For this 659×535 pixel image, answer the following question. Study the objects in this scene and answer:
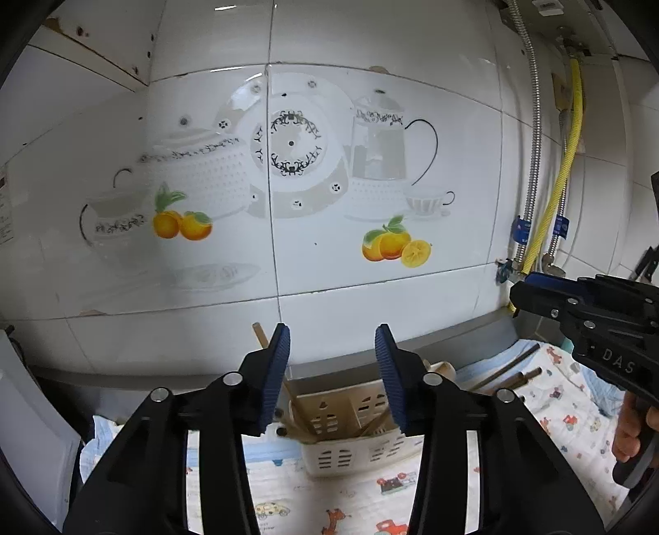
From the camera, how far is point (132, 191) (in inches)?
7.42

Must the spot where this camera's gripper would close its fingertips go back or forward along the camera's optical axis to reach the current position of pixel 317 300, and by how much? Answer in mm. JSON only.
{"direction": "forward", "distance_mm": 168}

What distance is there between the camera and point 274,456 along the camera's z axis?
28.3 centimetres

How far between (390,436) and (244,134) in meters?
0.330

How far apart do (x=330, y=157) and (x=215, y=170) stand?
0.114 m

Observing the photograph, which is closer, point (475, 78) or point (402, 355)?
point (402, 355)

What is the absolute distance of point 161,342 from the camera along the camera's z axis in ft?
0.852

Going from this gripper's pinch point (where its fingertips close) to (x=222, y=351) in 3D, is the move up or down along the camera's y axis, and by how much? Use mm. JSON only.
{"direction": "down", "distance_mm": 74}

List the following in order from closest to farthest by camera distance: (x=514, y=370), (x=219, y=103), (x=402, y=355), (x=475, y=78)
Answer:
(x=402, y=355)
(x=219, y=103)
(x=475, y=78)
(x=514, y=370)

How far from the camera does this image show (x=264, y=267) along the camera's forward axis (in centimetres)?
26.4

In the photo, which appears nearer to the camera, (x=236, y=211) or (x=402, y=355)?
(x=402, y=355)

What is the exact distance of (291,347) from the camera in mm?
316

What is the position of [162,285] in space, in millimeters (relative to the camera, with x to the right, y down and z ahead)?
(-188, 21, 236)

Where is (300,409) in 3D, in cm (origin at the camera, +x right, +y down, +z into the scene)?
(-3.4, 15.2, 23.7)

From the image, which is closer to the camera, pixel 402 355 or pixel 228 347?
pixel 402 355

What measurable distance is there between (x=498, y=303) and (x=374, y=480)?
1.280 ft

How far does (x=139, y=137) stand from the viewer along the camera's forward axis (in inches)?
6.69

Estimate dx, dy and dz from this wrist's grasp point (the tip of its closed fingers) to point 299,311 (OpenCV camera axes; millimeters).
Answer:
(-38, 19, 168)

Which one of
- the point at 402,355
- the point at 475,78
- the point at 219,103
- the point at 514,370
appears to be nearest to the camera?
the point at 402,355

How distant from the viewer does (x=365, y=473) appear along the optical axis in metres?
0.258

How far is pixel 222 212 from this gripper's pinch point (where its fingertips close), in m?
0.170

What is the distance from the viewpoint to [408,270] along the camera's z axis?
32.2 centimetres

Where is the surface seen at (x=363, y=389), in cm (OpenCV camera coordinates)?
(3.5, 14.0, 26.2)

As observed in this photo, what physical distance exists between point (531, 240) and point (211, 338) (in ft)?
1.838

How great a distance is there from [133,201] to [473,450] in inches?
21.46

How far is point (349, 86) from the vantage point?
21.2 centimetres

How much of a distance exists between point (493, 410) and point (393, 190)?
0.249 m
